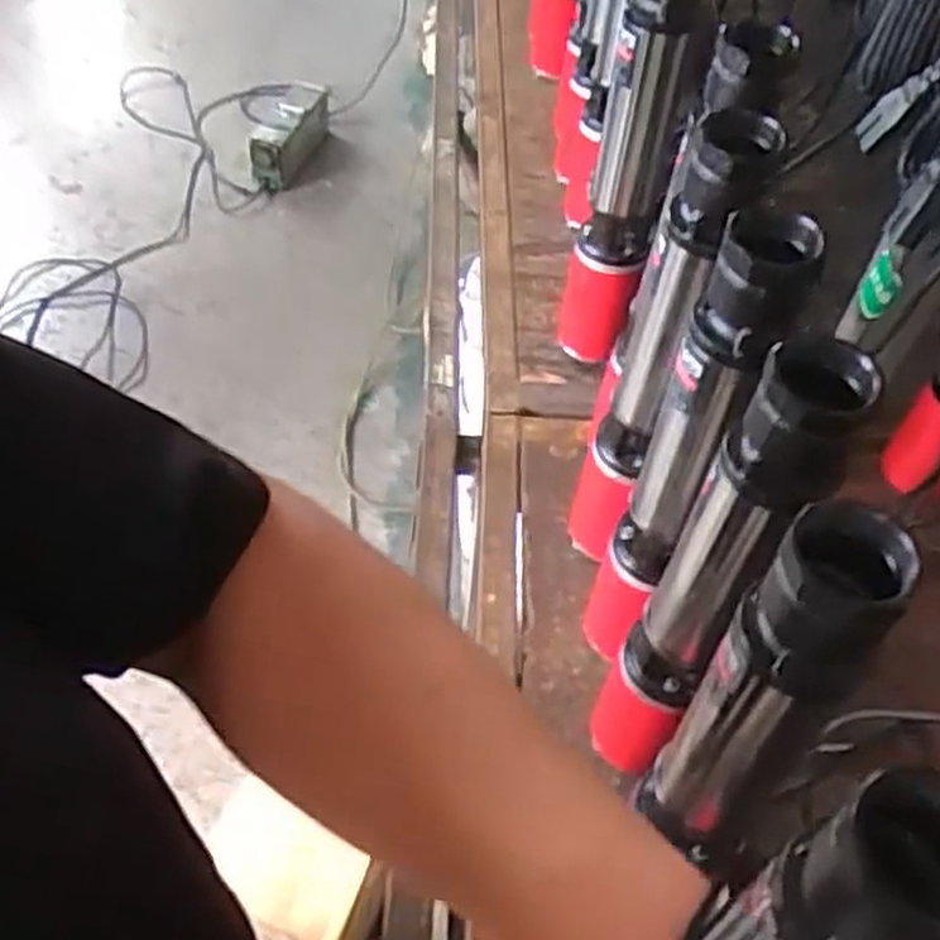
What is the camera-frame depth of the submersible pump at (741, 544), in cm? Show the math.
Edges: (845, 341), (617, 769)
True size across the view ≈ 30.6 cm
Size in the image = sqrt((845 - 617)^2 + (769 - 341)^2) = 485 px
Focal length ≈ 970 px
Depth = focal length * true size / size in the image = 970 * 30.6 / 485 = 61.2 cm
